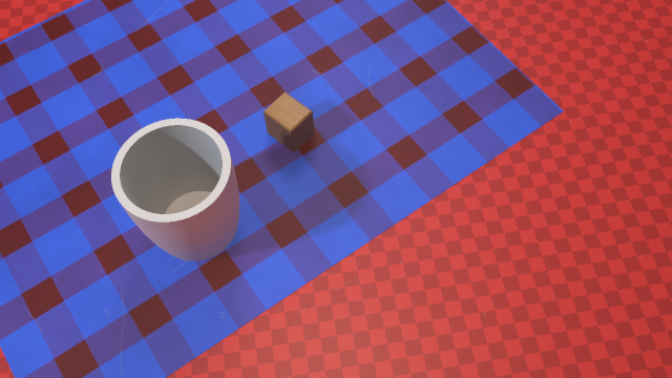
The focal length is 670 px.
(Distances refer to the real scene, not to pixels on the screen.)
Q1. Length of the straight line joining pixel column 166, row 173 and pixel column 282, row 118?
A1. 7.4 centimeters.

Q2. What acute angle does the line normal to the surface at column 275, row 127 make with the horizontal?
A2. 1 degree.

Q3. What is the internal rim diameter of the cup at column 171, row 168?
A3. 5.1 centimeters.

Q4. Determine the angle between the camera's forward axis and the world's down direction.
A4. 28 degrees.

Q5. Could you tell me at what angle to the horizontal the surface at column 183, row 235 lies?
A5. 88 degrees.

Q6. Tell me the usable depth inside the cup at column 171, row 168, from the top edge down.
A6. 6.2 centimeters.

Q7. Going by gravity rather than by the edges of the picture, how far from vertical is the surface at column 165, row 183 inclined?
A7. 8 degrees.

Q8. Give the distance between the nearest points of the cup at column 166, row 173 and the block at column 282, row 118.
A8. 4.3 centimeters.

